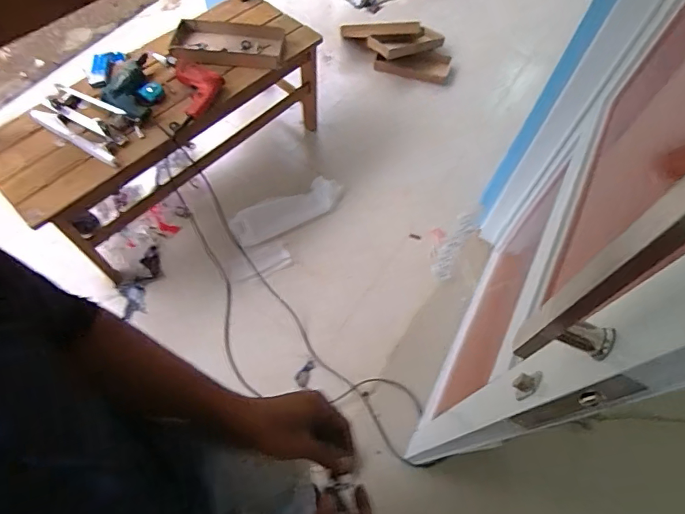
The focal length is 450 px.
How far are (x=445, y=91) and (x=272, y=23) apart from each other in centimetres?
89.9

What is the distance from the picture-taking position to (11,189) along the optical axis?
1.22m

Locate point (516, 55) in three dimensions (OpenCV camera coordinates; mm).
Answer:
(827, -956, 2116)

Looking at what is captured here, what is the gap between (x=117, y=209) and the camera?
1623 millimetres

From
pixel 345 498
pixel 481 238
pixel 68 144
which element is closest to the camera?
pixel 345 498

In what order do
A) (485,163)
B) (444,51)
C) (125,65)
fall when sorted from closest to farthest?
(125,65), (485,163), (444,51)

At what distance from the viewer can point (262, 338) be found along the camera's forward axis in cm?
151.1

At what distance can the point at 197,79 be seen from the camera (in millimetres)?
1376

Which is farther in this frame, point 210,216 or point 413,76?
point 413,76

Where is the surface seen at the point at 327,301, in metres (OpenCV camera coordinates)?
(-0.054, 0.158, 1.576)

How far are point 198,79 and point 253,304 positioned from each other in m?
0.75

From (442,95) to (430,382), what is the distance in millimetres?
1338

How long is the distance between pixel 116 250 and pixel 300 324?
0.70m

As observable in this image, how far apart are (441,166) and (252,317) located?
38.75 inches

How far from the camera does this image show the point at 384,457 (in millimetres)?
1309

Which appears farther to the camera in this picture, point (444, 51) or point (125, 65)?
point (444, 51)

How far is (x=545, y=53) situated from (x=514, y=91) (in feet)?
0.86

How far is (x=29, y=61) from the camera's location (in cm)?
225.2

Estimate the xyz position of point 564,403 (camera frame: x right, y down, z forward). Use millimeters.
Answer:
(213, 141, 430)

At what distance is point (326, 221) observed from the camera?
67.01 inches

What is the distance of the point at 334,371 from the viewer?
4.725 feet

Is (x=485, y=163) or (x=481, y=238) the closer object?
(x=481, y=238)

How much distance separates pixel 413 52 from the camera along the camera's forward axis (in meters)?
2.08
